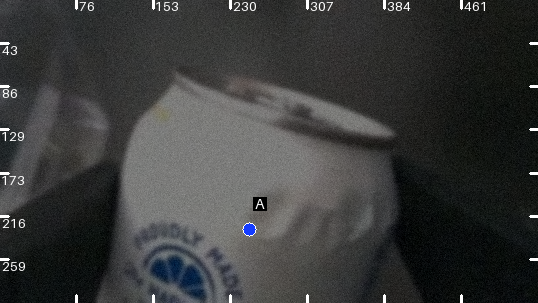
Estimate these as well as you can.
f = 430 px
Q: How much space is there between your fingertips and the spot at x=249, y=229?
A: 3.3 cm
